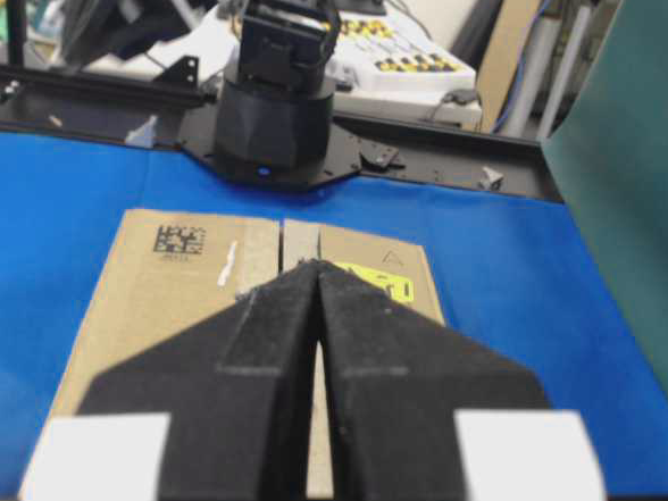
1. So how far is the cardboard box at (167, 302) from point (55, 76)? Answer in centimeters.
59.5
2. Determine whether the green screen at (632, 200) is positioned farther from the camera than point (55, 76).
Nope.
3. does the cardboard box at (167, 302) exceed 20 cm in distance from the camera
Yep.
4. depth from camera for point (564, 60)
Answer in centimeters.
281.4
